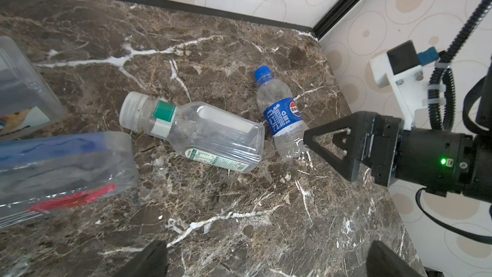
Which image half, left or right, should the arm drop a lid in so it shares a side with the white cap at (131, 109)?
Left

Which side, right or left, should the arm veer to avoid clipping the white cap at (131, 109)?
Right

